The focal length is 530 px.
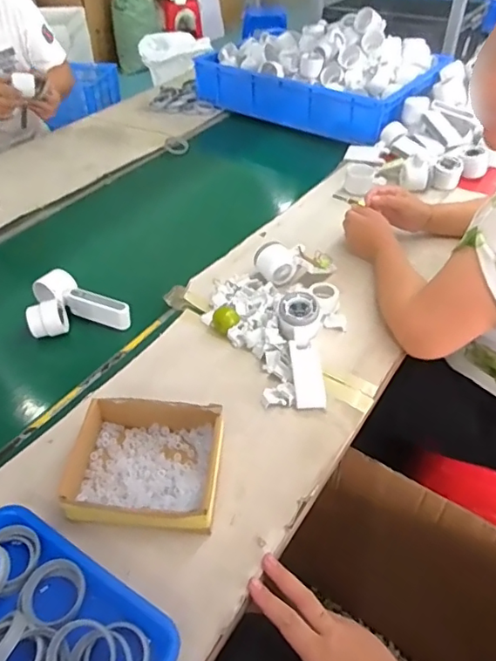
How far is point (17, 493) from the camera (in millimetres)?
627

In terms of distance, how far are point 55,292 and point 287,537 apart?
526mm

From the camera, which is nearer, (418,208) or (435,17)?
(418,208)

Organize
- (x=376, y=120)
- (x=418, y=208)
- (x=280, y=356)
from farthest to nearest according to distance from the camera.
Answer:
(x=376, y=120) > (x=418, y=208) > (x=280, y=356)

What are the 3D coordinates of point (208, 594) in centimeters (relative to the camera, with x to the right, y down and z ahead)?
(-4.0, 26.7, 53.9)

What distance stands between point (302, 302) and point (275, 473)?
0.882 ft

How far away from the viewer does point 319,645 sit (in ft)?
1.669

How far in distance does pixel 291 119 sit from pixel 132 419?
3.626 ft

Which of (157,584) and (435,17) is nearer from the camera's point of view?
(157,584)

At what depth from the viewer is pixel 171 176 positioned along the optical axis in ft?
5.524

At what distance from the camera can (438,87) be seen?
133.7 cm

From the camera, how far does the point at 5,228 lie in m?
1.066

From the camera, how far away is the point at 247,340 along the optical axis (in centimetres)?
79.8

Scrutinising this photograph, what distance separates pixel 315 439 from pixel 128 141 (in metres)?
1.112

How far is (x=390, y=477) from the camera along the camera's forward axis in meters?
0.884

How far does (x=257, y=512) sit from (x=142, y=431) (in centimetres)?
18.0

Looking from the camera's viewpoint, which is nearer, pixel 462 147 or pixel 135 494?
pixel 135 494

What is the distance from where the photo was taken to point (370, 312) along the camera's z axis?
865mm

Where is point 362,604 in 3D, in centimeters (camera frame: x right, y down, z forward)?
(26.3, 63.3, 124.4)

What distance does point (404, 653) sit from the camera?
1.163 metres

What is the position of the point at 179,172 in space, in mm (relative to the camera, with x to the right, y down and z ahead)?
(-223, -512, 1687)

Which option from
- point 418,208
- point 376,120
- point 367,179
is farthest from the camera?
point 376,120

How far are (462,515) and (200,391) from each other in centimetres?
46.4
